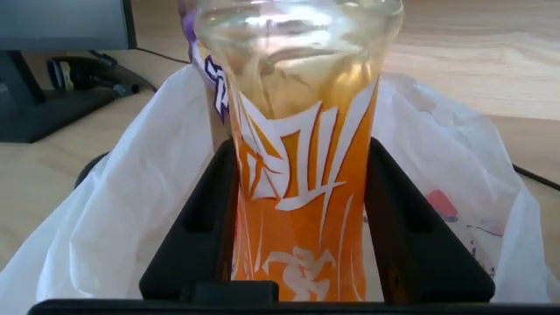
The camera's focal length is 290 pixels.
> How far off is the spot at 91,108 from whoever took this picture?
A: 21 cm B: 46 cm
B
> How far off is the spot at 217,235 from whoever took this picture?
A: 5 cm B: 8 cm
B
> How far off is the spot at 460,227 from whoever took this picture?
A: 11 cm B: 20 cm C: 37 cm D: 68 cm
B
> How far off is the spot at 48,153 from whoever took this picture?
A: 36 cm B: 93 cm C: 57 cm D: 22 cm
A
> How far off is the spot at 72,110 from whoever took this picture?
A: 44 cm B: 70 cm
A
